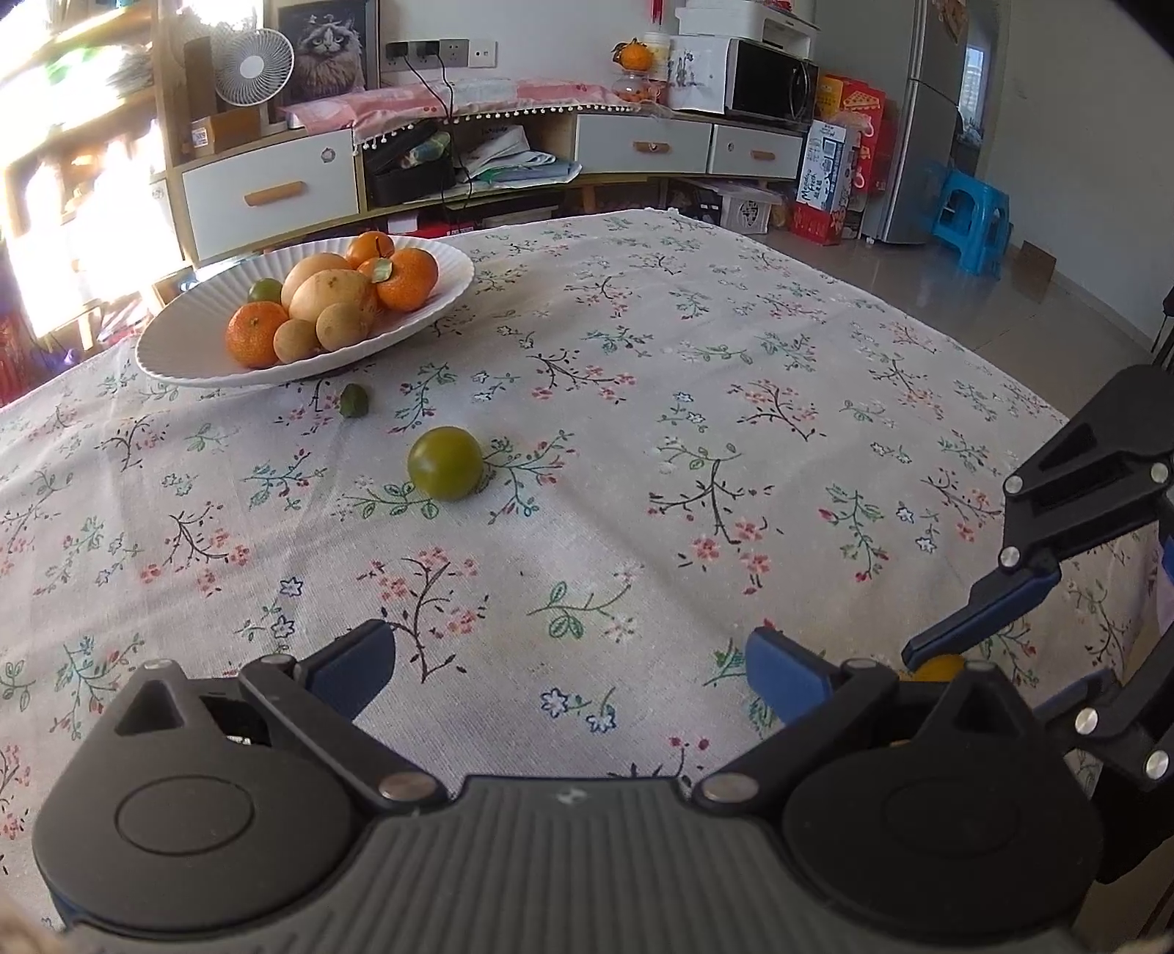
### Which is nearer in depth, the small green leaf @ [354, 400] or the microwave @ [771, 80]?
The small green leaf

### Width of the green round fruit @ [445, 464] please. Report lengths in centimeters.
3.1 cm

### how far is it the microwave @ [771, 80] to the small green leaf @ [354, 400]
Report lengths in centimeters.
176.3 cm

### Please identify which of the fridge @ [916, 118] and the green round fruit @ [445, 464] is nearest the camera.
The green round fruit

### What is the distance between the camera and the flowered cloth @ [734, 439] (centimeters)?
24.4 cm

